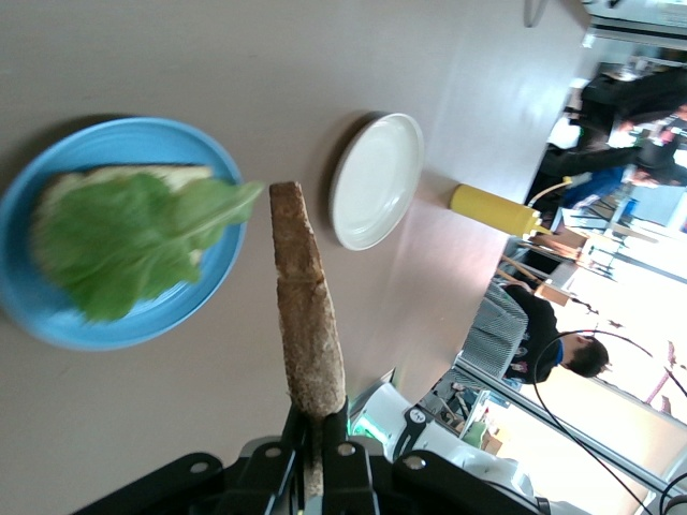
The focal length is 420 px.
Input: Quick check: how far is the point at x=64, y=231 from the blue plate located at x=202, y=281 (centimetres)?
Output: 14.9
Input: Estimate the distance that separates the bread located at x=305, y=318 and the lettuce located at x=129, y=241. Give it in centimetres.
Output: 23.7
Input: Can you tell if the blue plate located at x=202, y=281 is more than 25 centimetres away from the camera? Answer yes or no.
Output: yes
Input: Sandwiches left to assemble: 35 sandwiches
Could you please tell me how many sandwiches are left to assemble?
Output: There are 35 sandwiches left to assemble.
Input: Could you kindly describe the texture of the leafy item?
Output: It has a crinkled, ruffled texture with a paler stem.
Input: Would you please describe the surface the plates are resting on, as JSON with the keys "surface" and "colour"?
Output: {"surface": "smooth tabletop", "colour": "grey"}
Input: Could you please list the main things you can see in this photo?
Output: I can see plates, bread, a lettuce leaf, a yellow squeeze bottle, a black gripper and some people in the background.
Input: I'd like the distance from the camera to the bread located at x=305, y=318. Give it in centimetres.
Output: 13.6
